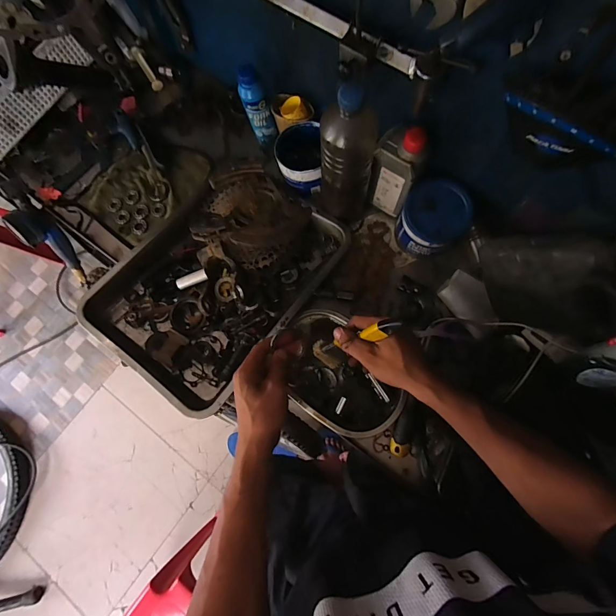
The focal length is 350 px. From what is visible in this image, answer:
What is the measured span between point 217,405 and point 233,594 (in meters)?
0.220

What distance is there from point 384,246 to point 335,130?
252mm

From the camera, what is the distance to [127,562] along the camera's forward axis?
50.03 inches

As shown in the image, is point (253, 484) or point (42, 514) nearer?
point (253, 484)

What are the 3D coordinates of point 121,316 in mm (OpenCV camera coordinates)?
(-312, 15, 585)

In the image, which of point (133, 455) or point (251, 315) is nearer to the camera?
point (251, 315)

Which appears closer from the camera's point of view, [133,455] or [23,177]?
[23,177]

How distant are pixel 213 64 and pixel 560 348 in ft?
2.605

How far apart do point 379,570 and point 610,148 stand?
1.529 feet

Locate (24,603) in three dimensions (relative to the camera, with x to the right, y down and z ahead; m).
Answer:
(-0.990, 1.035, 1.223)

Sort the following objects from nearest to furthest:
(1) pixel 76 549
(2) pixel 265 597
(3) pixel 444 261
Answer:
(2) pixel 265 597, (3) pixel 444 261, (1) pixel 76 549

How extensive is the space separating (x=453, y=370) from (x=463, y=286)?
5.31 inches

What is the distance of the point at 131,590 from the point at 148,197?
4.509ft

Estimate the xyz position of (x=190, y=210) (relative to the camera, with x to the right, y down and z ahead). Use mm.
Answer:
(-228, -189, 678)

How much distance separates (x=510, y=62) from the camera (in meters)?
0.348

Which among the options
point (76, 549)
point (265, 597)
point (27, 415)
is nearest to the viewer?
point (265, 597)

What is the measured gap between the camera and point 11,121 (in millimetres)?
641

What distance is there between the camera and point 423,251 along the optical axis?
587mm

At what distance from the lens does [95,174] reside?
699mm

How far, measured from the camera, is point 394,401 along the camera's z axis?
540mm

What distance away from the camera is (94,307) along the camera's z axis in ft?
1.881

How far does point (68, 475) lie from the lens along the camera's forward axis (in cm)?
135.9

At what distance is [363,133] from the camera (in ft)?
1.445
